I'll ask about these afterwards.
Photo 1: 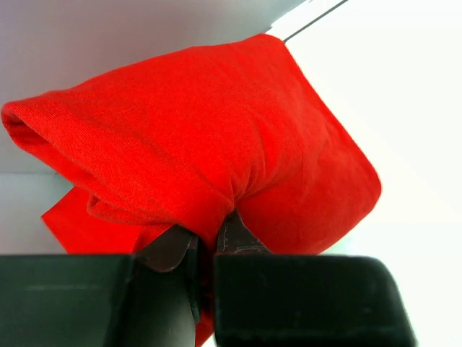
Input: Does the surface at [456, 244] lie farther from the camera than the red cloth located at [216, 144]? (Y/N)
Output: Y
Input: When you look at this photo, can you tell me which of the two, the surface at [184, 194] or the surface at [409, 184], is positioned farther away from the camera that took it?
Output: The surface at [409, 184], it's more distant.
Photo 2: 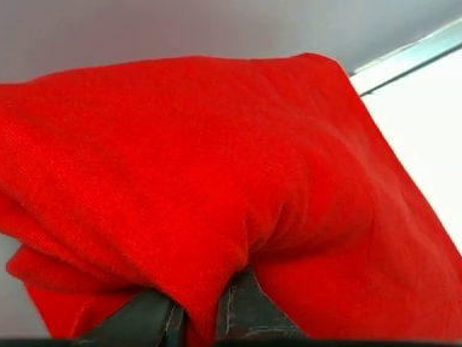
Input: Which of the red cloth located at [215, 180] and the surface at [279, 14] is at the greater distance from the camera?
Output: The surface at [279, 14] sits farther back.
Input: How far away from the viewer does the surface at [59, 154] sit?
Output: 12.1 centimeters or so.
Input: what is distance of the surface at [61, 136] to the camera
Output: Its depth is about 12.7 centimeters.
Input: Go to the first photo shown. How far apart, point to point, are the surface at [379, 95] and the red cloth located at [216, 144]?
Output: 23.2 centimeters or so.
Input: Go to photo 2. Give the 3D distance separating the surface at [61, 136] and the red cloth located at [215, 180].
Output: The distance is about 4.3 centimeters.
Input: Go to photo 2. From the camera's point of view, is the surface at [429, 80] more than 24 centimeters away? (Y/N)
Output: Y
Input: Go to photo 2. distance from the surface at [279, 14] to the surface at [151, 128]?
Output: It's about 22.5 centimeters.
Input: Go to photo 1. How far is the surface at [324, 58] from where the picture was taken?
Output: 31.5 centimeters or so.
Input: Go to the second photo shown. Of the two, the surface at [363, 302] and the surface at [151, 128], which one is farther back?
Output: I think the surface at [363, 302].
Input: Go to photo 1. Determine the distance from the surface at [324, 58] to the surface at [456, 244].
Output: About 23.3 centimeters apart.
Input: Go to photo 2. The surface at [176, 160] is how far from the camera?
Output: Somewhere near 13.6 centimeters.
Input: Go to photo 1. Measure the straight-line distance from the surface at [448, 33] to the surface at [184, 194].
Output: Best guess: 32.6 centimeters.
